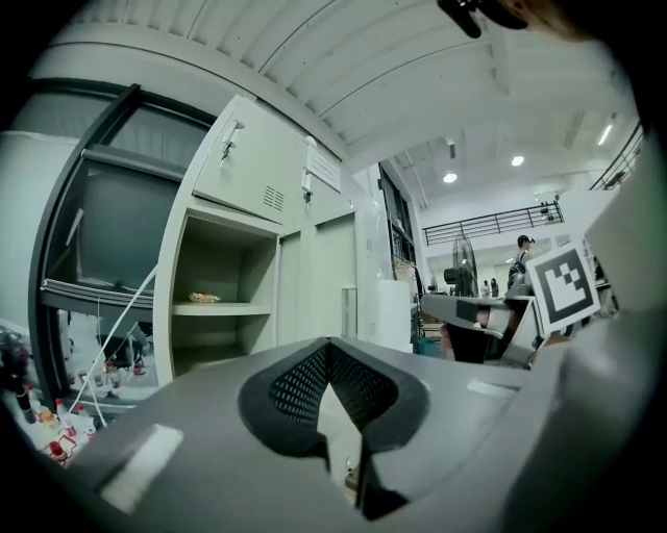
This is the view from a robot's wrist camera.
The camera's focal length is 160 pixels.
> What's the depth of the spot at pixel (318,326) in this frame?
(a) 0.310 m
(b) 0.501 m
a
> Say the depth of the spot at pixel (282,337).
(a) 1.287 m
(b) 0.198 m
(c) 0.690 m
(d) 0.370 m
d
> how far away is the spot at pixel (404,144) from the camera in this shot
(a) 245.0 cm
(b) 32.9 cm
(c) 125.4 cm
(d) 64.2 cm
c
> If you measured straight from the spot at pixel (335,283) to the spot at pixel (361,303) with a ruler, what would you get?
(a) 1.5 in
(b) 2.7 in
b
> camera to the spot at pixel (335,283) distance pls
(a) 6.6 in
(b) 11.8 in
b
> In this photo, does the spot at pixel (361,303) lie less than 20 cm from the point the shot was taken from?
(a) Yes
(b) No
b
